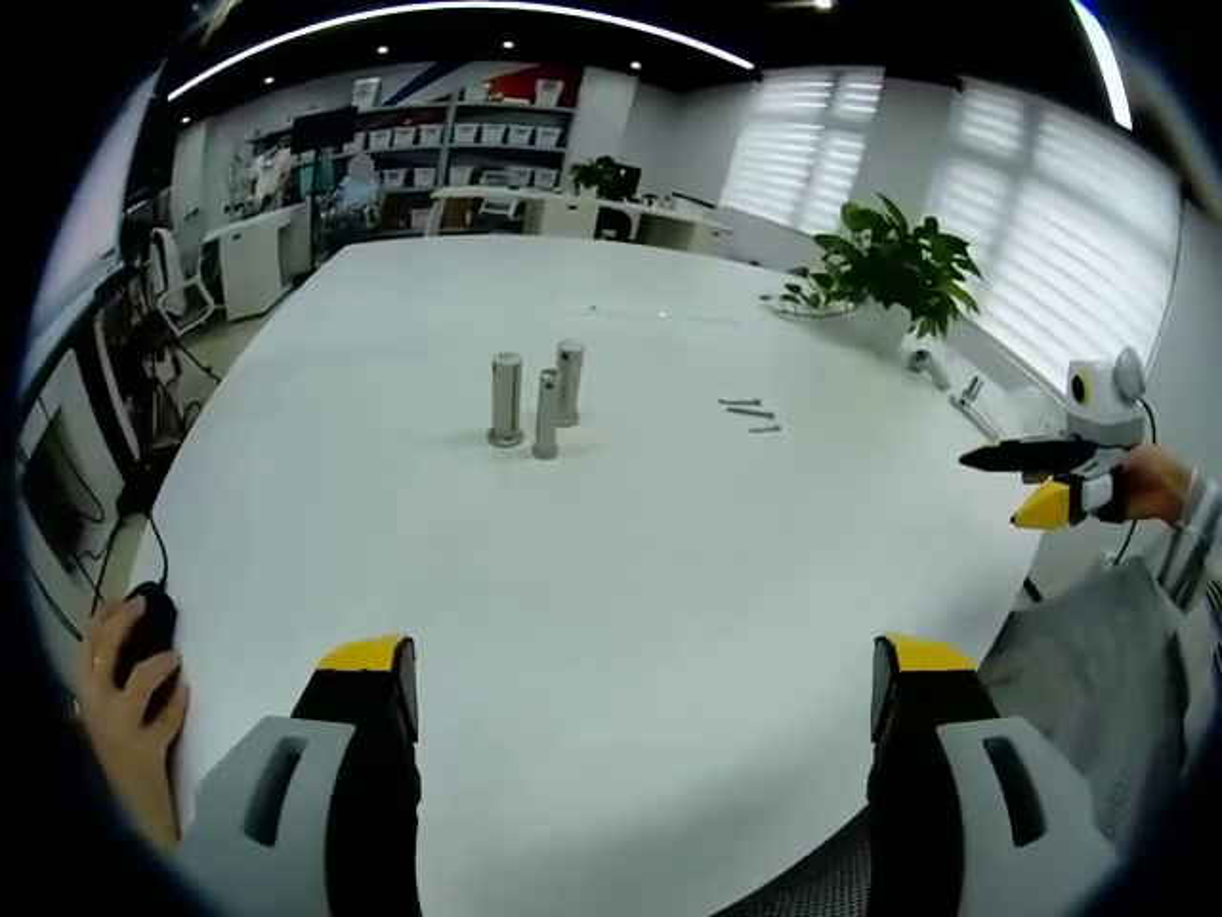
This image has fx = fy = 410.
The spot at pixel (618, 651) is 0.00 m above the table.
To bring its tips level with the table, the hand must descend 0.07 m.
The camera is 0.19 m above the table.
